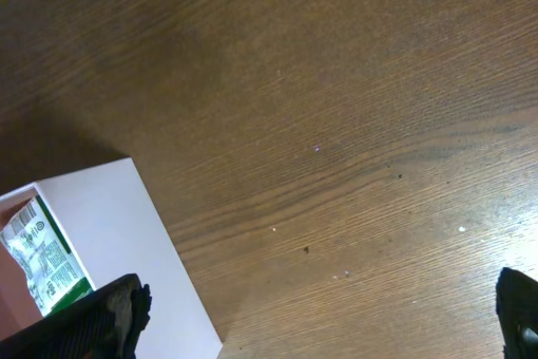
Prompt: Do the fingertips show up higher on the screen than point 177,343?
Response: yes

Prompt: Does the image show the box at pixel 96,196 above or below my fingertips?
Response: above

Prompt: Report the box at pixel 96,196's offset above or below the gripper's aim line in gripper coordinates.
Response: down 4.4 centimetres

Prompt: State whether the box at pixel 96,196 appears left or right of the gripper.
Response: left

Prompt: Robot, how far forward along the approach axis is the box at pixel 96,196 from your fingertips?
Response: 13.1 centimetres

